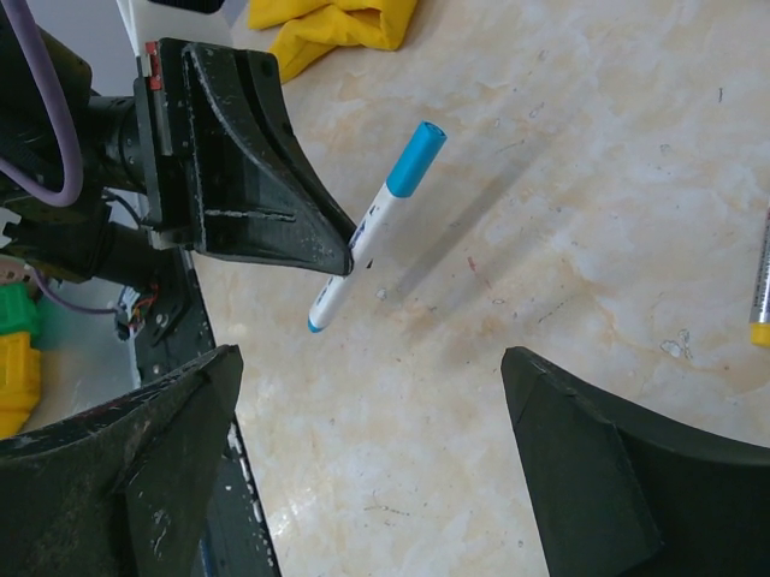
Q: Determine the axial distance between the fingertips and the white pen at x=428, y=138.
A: 0.081 metres more.
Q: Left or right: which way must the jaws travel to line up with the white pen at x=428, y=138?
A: From what I can see, right.
